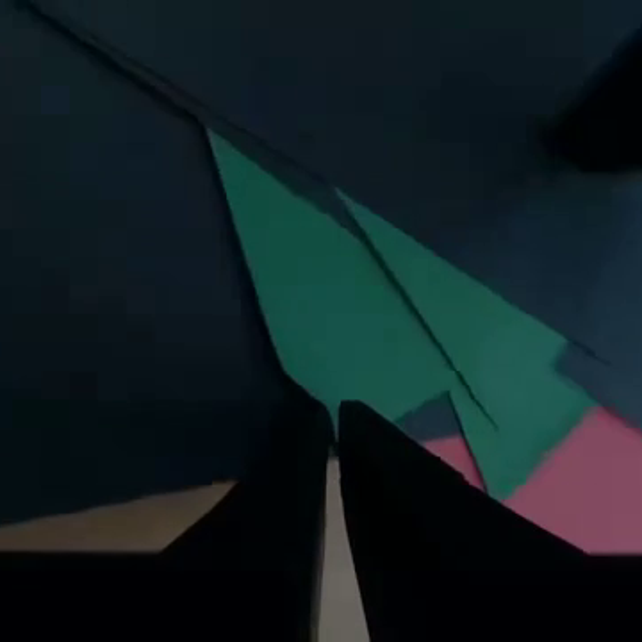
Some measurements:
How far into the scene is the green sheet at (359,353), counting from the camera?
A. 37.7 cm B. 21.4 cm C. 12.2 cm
C.

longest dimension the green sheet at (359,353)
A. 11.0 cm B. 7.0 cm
B.

